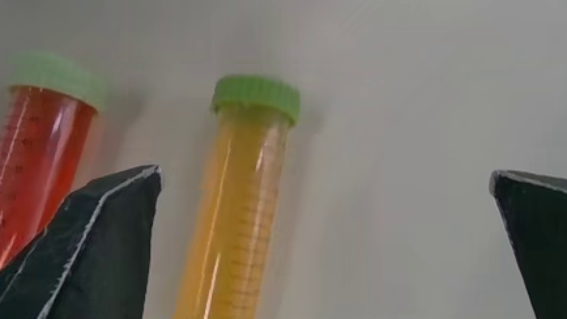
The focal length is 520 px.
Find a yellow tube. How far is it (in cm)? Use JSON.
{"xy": [230, 232], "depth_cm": 18.5}
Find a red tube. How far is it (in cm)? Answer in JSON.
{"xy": [15, 178], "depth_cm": 17.5}
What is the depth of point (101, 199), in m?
0.07
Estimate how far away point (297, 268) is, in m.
0.20
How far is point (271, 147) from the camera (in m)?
0.20
